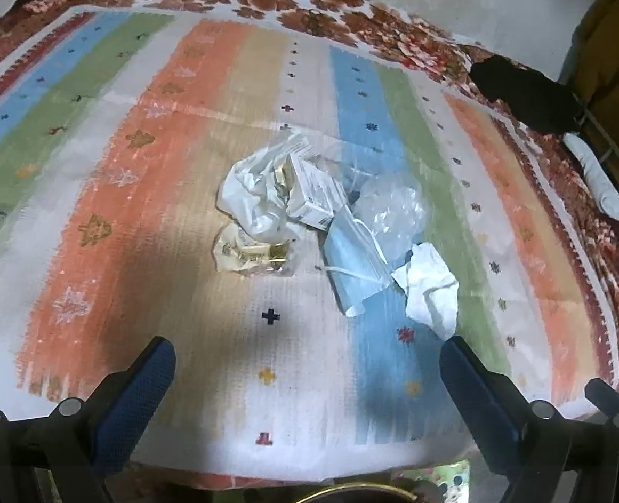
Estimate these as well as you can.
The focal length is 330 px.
how far away is the point at (331, 66) from the camera in this shot
I need it in cm. Round it. -> It's roughly 62cm from the lens.
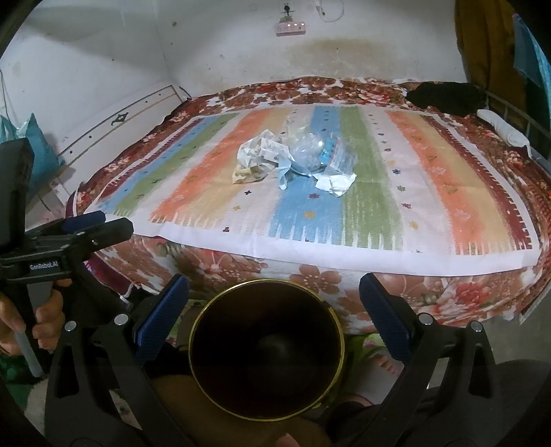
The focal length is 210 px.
how far away is the point at (438, 290) from the camera in this shot
I need it in cm. Round it. -> It's roughly 28cm from the lens.
